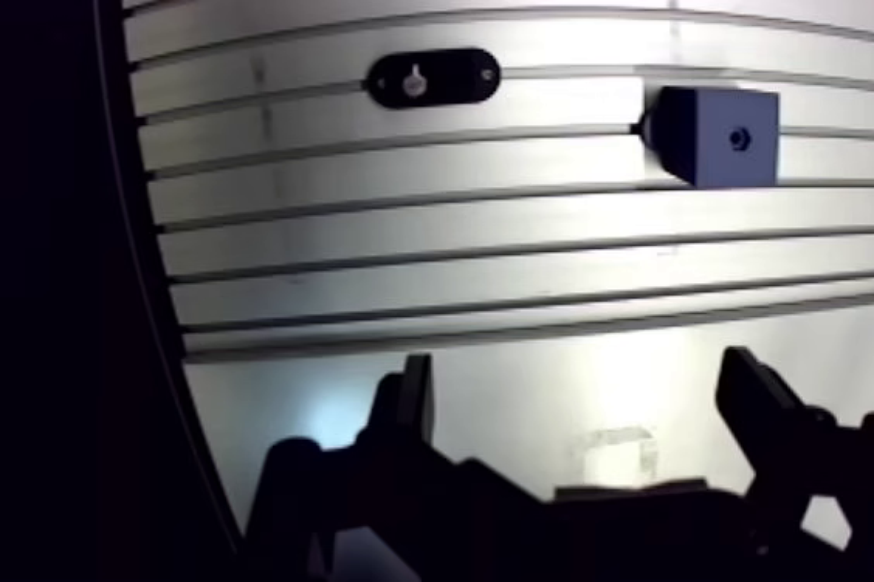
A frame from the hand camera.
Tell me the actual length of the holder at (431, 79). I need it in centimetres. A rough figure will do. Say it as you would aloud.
eleven centimetres
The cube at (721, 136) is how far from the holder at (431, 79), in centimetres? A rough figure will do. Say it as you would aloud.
twenty-three centimetres
